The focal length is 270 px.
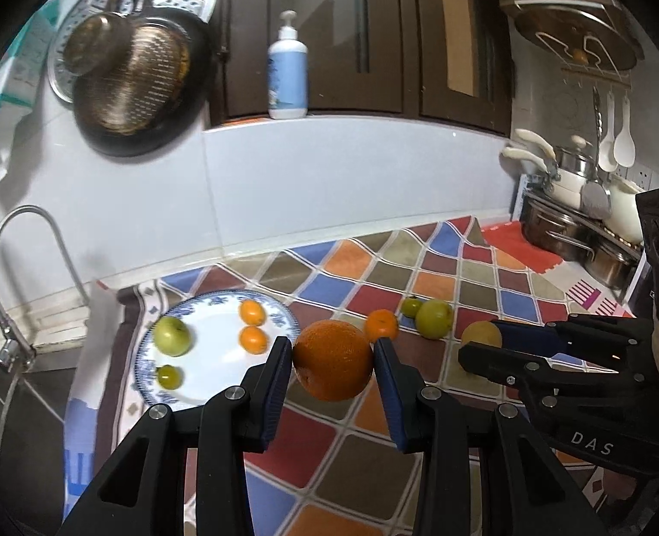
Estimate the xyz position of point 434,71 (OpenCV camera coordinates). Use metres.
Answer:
(0.220, -0.421, 0.418)

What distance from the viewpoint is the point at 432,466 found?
0.05 m

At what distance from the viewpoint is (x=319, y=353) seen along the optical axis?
0.366 feet

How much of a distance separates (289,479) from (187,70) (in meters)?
0.44

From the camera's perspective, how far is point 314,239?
1.456 ft

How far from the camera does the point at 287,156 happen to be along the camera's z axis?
367 mm

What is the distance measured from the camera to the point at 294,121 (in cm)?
34.4

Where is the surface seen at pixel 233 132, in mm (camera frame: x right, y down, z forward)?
(-135, -191, 322)

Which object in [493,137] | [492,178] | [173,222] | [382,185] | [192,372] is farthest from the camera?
[492,178]

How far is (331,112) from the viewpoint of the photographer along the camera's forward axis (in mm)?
412

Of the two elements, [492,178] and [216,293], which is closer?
[216,293]

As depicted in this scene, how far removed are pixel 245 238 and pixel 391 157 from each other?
0.930ft

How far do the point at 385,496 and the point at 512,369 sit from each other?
0.482ft

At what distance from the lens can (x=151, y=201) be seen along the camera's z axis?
32.1cm

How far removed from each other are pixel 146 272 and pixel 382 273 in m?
0.40

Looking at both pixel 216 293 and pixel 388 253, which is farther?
pixel 388 253

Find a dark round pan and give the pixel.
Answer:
(137, 82)

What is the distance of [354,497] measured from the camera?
151 millimetres
